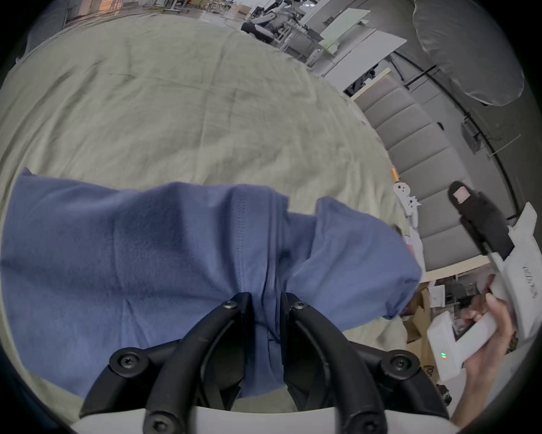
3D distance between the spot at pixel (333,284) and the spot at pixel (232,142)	17.7cm
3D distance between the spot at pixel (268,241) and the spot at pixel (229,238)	2.9cm
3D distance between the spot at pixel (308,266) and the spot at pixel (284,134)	19.0cm
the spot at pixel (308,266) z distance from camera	14.2cm
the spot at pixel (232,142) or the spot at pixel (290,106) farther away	the spot at pixel (290,106)
